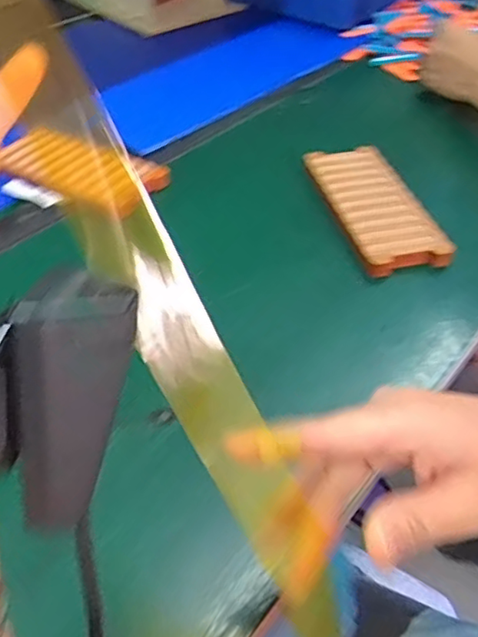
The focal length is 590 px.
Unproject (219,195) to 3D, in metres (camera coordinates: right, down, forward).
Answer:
(-0.020, -0.128, 0.600)

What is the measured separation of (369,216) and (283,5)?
59.3 centimetres

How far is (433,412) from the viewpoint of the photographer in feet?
0.828

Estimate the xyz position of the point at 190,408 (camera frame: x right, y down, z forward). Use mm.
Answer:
(-20, 37, 254)

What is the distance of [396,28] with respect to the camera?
0.861 metres

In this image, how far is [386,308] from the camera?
0.454 metres

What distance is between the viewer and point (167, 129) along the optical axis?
1.042 meters

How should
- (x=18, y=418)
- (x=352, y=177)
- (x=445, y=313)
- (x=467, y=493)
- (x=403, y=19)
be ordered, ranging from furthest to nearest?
(x=403, y=19) > (x=352, y=177) > (x=445, y=313) > (x=467, y=493) > (x=18, y=418)

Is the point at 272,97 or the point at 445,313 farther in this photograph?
the point at 272,97

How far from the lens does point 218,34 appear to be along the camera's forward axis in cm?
92.0

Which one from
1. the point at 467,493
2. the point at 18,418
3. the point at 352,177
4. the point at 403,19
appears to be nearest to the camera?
the point at 18,418

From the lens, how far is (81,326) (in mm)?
149

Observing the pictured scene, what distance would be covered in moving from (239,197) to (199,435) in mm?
391

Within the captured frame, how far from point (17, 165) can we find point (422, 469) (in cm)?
48.7

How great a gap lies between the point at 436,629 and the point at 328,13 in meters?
0.831

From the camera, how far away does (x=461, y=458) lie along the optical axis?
249 mm

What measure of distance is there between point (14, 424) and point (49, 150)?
483 mm

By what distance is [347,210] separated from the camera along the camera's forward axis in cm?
52.5

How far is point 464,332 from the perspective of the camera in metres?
0.437

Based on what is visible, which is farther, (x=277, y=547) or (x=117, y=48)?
(x=117, y=48)

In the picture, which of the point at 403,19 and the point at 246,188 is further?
the point at 403,19

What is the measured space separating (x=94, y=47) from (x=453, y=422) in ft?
3.076

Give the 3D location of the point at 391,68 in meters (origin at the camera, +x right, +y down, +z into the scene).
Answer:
(0.212, -0.347, 0.782)
